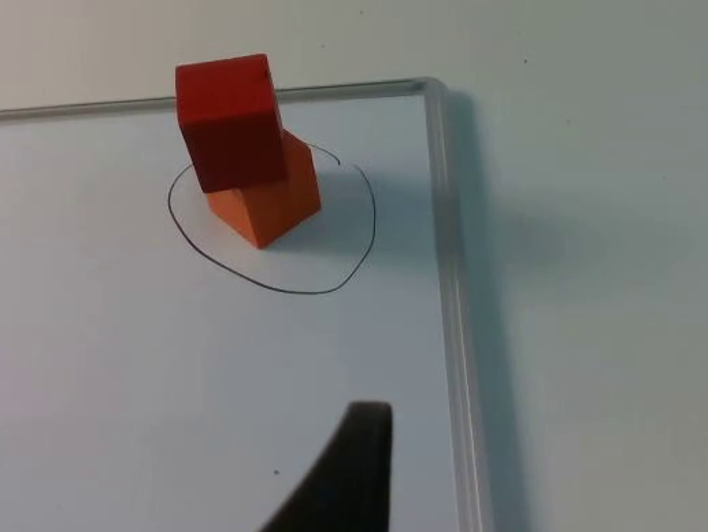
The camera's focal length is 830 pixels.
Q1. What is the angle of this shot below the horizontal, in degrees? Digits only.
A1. 49

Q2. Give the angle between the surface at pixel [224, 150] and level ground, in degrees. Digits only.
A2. 89

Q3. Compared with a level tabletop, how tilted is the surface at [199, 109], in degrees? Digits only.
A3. 3

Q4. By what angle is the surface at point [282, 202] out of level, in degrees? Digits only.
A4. 89

